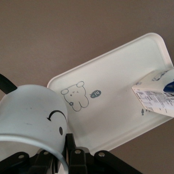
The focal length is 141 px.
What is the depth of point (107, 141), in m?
0.35
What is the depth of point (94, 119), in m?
0.34
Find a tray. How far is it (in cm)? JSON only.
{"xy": [113, 94], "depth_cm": 34.3}
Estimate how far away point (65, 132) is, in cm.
14.9
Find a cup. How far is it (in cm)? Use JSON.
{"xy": [26, 112], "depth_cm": 12.7}
